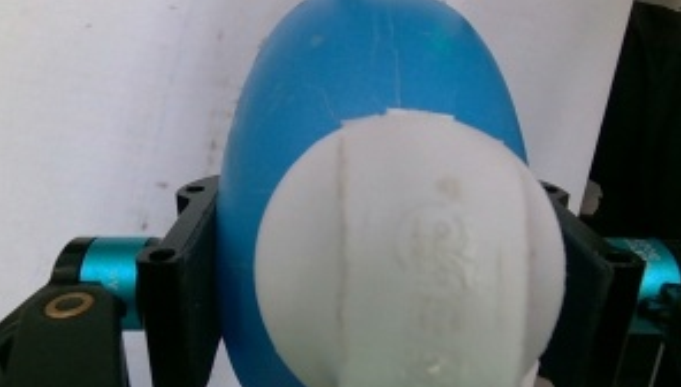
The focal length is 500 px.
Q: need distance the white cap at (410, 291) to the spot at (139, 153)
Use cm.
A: 34.5
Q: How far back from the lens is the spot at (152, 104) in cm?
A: 36.1
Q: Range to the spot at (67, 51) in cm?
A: 35.9
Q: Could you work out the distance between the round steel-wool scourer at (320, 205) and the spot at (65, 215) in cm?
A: not in this picture
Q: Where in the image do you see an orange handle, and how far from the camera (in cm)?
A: not visible
